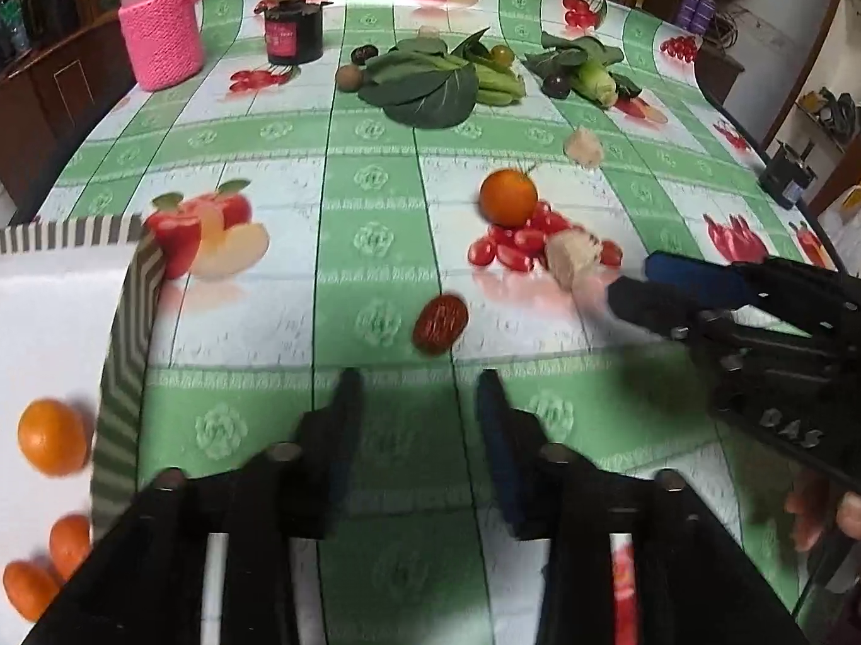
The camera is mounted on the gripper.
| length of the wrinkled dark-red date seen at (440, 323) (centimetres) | 2.9 |
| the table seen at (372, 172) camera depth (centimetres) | 22.6 |
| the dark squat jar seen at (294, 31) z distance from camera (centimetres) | 28.5 |
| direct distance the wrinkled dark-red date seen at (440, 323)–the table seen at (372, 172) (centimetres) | 11.4 |
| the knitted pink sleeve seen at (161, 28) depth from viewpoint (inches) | 9.3 |
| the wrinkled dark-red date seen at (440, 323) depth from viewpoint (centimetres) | 15.9 |
